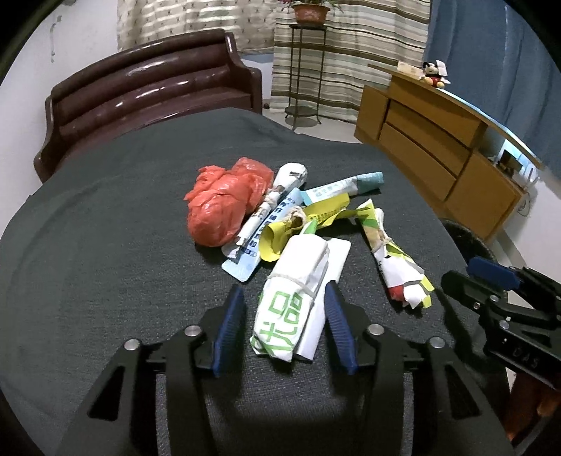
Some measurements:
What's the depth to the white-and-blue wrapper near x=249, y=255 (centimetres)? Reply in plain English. In this image, the depth of the white-and-blue wrapper near x=249, y=255 is roughly 14.6 centimetres.
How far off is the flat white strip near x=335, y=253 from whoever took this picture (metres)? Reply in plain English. Relative to the camera, the flat white strip near x=335, y=253 sits at a depth of 0.149 metres.
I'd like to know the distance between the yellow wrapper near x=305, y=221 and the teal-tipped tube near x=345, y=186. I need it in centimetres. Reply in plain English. Measured in 3D, the distance from the yellow wrapper near x=305, y=221 to the teal-tipped tube near x=345, y=186 is 7.2 centimetres.
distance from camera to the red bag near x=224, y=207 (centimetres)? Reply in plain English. The distance from the camera to the red bag near x=224, y=207 is 13.6 centimetres.
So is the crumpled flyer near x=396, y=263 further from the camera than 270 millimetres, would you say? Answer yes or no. no
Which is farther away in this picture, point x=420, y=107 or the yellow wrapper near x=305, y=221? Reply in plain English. From the camera's viewpoint, the farther of point x=420, y=107 and the yellow wrapper near x=305, y=221 is point x=420, y=107.
